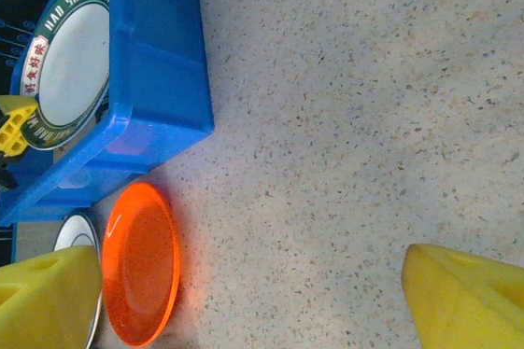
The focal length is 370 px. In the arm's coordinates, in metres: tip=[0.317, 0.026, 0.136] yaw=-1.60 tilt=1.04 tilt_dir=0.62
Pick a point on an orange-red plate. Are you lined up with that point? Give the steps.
Orange-red plate: pixel (141, 265)
Spot straight below the gripper: (439, 250)
Gap right in the image ≈ -0.289 m
Gap up in the image ≈ -0.017 m
Image right, in the arm's axes = (cos(yaw), sin(yaw)) = (cos(-1.60), sin(-1.60)) = (-0.029, -1.000)
Image up, in the arm's axes = (-sin(yaw), cos(yaw)) = (1.000, -0.029)
Move = gap right × image right + gap up × image up = -0.289 × (-0.029, -1.000) + (-0.017) × (1.000, -0.029) = (-0.009, 0.289) m
Goal = tip + move = (0.317, 0.026) + (-0.009, 0.289) = (0.308, 0.315) m
Length of the move = √((-0.009)² + 0.289²) = 0.289 m
Lined up (within 0.02 m)? 0.289 ≥ 0.02, so no
